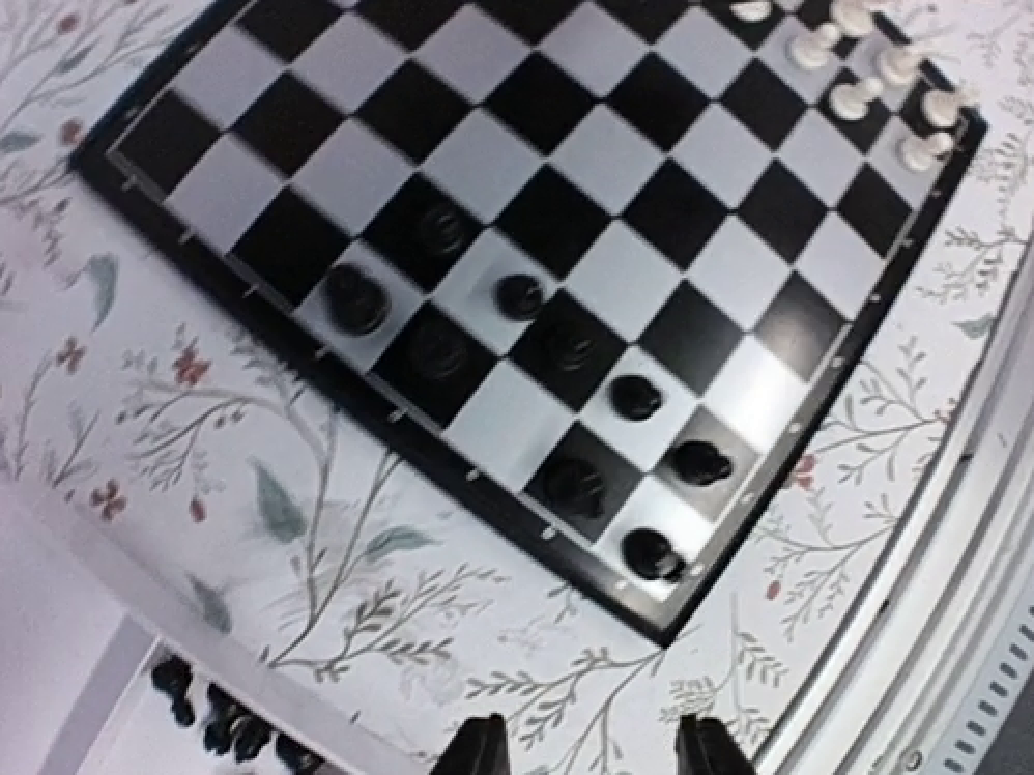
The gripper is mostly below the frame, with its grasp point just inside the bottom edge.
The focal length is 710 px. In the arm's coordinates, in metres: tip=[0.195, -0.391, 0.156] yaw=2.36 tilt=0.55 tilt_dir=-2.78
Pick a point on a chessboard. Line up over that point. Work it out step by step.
Chessboard: pixel (535, 202)
Spot straight below the gripper: (488, 558)
Offset right in the picture: about 0.014 m
Offset up in the picture: about 0.122 m
Picture right, in the arm's axes = (cos(yaw), sin(yaw)) = (cos(2.36), sin(2.36)) = (-0.710, 0.704)
Picture up, in the arm's axes = (-sin(yaw), cos(yaw)) = (-0.704, -0.710)
Move = offset right * picture right + offset up * picture up = 0.014 * (-0.710, 0.704) + 0.122 * (-0.704, -0.710) = (-0.096, -0.077) m
Goal = tip + move = (0.195, -0.391) + (-0.096, -0.077) = (0.099, -0.468) m
Length of the move = sqrt((-0.096)^2 + (-0.077)^2) = 0.123 m
Lined up before moving (within 0.02 m)? 0.123 >= 0.02, so no
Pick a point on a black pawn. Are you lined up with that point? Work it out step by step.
Black pawn: pixel (701, 465)
Spot straight below the gripper: (488, 558)
Offset right in the picture: about 0.069 m
Offset up in the picture: about 0.032 m
Picture right, in the arm's axes = (cos(yaw), sin(yaw)) = (cos(2.36), sin(2.36)) = (-0.710, 0.704)
Picture up, in the arm's axes = (-sin(yaw), cos(yaw)) = (-0.704, -0.710)
Move = offset right * picture right + offset up * picture up = 0.069 * (-0.710, 0.704) + 0.032 * (-0.704, -0.710) = (-0.072, 0.026) m
Goal = tip + move = (0.195, -0.391) + (-0.072, 0.026) = (0.123, -0.365) m
Length of the move = sqrt((-0.072)^2 + 0.026^2) = 0.077 m
Lined up (within 0.02 m)? 0.077 >= 0.02, so no
